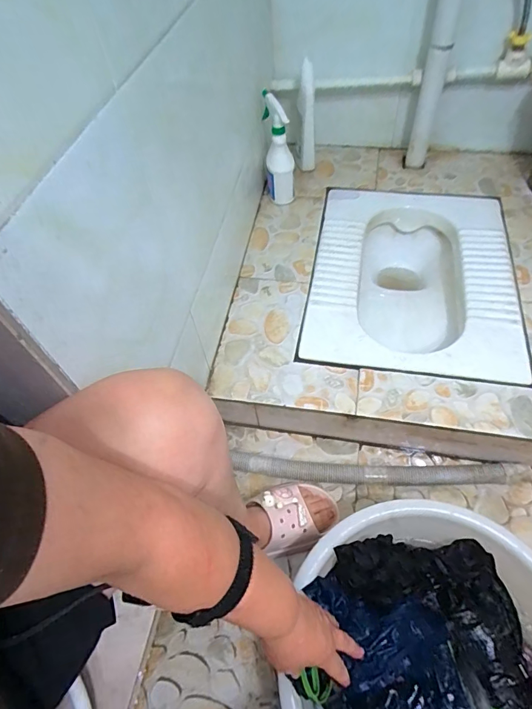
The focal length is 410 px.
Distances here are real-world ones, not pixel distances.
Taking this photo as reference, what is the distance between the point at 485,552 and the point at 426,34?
101.0 cm

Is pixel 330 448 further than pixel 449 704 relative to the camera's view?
Yes

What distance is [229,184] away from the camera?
2.692ft

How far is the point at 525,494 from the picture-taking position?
0.695 meters

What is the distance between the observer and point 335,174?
108.7 centimetres

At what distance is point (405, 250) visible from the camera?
1.077m

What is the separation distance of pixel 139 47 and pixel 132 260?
0.199 meters

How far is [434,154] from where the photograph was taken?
1098 millimetres

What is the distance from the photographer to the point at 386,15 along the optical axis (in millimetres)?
1020

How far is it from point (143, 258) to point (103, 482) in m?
0.267

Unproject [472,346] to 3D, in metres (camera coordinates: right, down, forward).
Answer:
(0.381, -0.015, 0.749)

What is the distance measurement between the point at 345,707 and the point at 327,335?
0.551 m

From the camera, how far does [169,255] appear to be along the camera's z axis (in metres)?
0.506

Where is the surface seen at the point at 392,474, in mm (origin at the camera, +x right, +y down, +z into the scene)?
(221, 208, 707)

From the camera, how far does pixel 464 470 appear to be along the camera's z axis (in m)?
0.698

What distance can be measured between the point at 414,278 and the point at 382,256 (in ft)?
0.340

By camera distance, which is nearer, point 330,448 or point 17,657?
point 17,657

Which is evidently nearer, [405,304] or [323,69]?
[405,304]

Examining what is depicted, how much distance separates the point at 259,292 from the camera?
2.839 feet

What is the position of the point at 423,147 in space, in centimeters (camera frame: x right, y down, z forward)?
(40.9, -53.8, 107.2)

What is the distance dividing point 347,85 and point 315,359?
2.356 feet

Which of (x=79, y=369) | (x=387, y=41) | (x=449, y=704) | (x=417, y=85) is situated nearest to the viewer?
(x=79, y=369)

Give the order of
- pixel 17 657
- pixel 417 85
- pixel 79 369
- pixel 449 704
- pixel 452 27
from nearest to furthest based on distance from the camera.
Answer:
pixel 17 657
pixel 79 369
pixel 449 704
pixel 452 27
pixel 417 85
